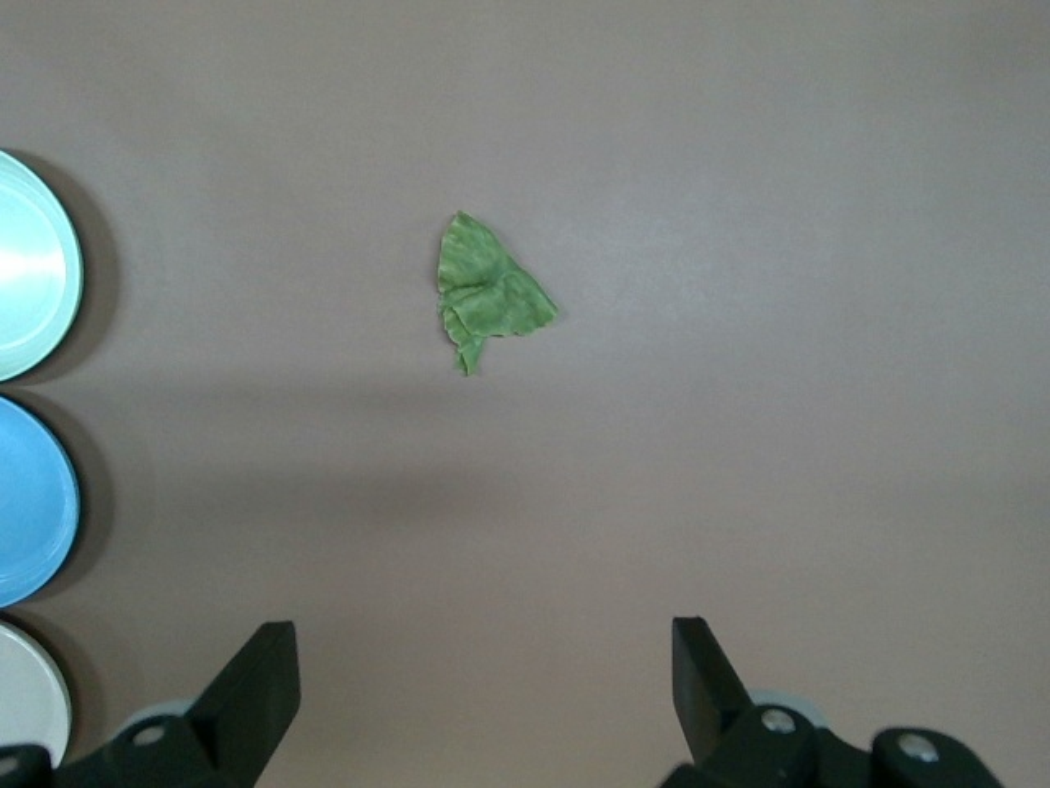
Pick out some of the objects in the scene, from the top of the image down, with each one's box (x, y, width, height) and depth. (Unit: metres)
- white plate: [0, 151, 82, 230], 0.514 m
- green leaf piece: [438, 212, 120, 164], 0.524 m
- blue plate: [0, 397, 80, 210], 0.547 m

